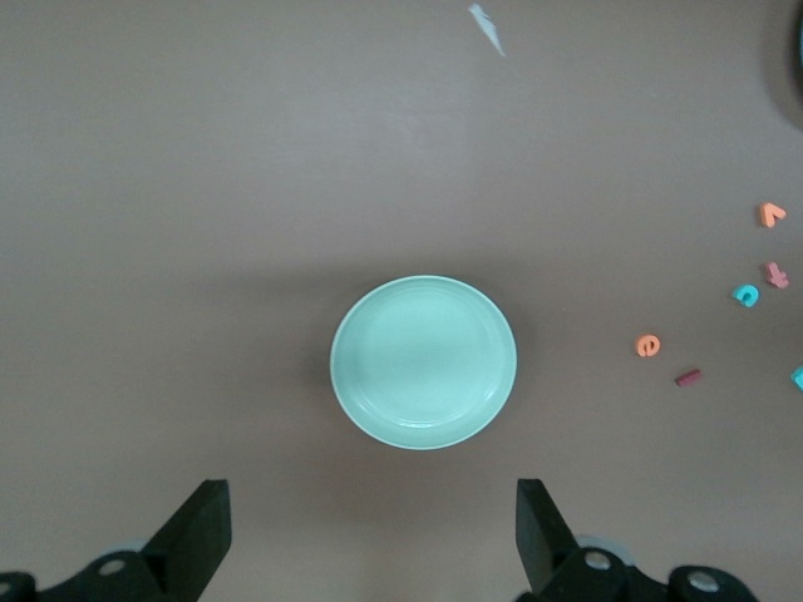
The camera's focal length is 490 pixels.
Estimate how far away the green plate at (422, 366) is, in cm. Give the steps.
Actual size ≈ 19.7 cm
Edges: (359, 426), (487, 298)
Size in pixels = √((487 − 359)² + (426 − 298)²) = 181 px
Distance from the camera = focal length × actual size ÷ size in pixels = 490 × 19.7 ÷ 181 = 53.3 cm
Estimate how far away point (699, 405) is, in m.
0.57
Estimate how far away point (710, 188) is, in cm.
51.4
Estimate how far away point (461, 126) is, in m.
0.49
